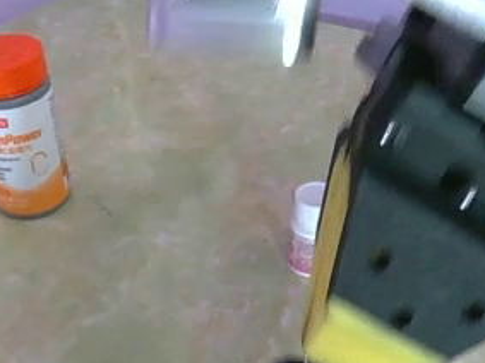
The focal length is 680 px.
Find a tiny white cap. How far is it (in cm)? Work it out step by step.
Location: (302, 214)
Opposite edges: (301, 235), (311, 181)
Size in pixels = sqrt((311 - 301)^2 + (235 - 181)^2) = 55 px
Real size ≈ 3.1 cm
Depth = focal length * real size / size in pixels = 680 * 3.1 / 55 = 38.3 cm
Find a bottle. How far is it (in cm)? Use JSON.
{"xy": [4, 69], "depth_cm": 38.5}
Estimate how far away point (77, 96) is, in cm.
58.5
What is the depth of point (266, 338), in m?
0.363
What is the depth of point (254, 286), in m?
0.394
